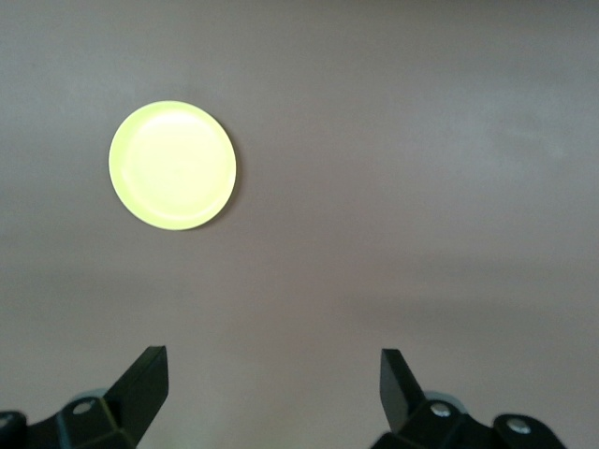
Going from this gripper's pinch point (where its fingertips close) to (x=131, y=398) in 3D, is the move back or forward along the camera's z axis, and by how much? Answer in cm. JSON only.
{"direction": "back", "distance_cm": 4.6}

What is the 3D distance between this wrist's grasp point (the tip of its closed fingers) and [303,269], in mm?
406

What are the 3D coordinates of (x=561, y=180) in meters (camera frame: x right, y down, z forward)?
(0.396, -0.070, 0.548)

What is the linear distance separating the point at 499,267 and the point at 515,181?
0.136m

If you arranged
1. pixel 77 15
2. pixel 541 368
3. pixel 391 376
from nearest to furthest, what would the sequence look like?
pixel 391 376 < pixel 77 15 < pixel 541 368

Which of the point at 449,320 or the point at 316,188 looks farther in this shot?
the point at 449,320

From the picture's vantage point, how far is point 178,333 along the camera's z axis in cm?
58.6

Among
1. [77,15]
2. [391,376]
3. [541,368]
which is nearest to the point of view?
[391,376]

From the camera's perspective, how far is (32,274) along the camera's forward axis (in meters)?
0.567

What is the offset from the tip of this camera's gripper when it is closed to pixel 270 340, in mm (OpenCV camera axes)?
(-40, 126, 425)

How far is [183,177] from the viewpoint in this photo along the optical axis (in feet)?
1.774

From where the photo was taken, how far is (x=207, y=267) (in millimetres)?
567

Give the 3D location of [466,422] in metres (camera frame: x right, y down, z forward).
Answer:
(0.047, 0.056, 0.101)

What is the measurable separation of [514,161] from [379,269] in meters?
0.261

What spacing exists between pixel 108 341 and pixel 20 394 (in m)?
0.180

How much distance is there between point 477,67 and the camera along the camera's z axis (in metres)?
0.519

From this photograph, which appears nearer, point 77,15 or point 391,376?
point 391,376

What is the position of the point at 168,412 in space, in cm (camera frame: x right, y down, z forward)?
(-22.6, 31.8, 60.9)

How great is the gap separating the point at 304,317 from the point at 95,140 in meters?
0.416

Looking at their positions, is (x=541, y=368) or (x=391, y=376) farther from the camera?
(x=541, y=368)

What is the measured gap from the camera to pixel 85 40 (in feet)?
1.670

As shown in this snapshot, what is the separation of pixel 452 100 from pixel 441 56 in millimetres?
64

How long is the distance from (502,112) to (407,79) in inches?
5.89

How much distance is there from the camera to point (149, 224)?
556 mm

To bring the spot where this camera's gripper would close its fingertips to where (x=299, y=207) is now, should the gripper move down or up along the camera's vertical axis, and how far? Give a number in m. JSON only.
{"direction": "up", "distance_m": 0.088}

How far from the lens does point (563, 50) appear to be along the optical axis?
1.694 ft

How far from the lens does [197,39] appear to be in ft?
1.674
